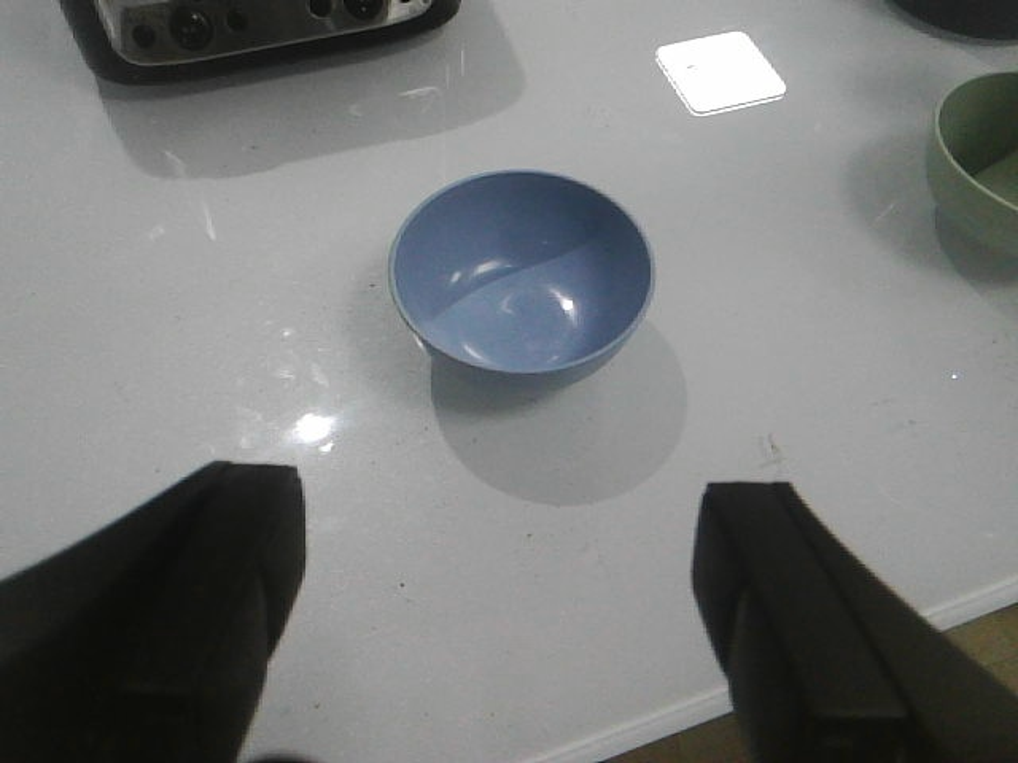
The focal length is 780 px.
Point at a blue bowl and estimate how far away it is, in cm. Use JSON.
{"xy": [520, 271], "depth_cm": 45.6}
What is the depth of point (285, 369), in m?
0.426
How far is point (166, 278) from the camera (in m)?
0.462
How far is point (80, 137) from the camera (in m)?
0.532
